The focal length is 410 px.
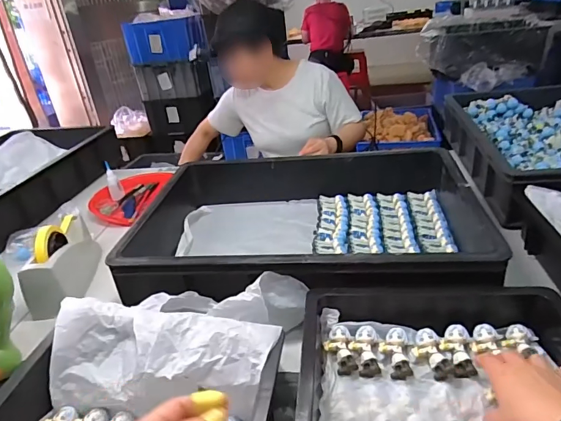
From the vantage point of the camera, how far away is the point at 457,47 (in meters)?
1.87

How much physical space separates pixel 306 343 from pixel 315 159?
49.3 cm

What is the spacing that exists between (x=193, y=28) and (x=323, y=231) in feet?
6.24

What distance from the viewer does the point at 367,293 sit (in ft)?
1.85

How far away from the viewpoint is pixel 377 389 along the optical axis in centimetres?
48.1

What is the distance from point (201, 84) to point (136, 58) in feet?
1.28

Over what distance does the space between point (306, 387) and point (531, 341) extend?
28.9 cm

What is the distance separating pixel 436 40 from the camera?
6.457 ft

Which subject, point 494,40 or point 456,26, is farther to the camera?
point 456,26

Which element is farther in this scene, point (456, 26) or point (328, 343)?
point (456, 26)

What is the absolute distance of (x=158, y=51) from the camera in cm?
227.5

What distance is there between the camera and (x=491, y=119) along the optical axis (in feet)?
3.42

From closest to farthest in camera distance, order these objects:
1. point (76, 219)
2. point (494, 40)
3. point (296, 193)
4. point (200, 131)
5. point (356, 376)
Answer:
1. point (356, 376)
2. point (76, 219)
3. point (296, 193)
4. point (200, 131)
5. point (494, 40)

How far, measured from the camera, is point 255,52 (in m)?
1.16

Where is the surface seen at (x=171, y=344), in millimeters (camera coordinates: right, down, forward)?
(-131, 161, 494)

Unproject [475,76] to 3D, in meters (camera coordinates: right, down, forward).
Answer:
(0.861, -0.590, 1.840)

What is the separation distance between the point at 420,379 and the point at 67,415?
1.393ft

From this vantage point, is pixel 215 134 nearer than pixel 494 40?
Yes

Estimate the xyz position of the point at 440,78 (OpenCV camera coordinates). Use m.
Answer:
(0.772, -0.635, 2.005)

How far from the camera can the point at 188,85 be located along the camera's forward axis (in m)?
2.38

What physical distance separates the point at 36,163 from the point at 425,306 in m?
1.27

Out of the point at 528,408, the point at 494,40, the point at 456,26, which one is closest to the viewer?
the point at 528,408

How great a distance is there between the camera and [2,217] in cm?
90.7
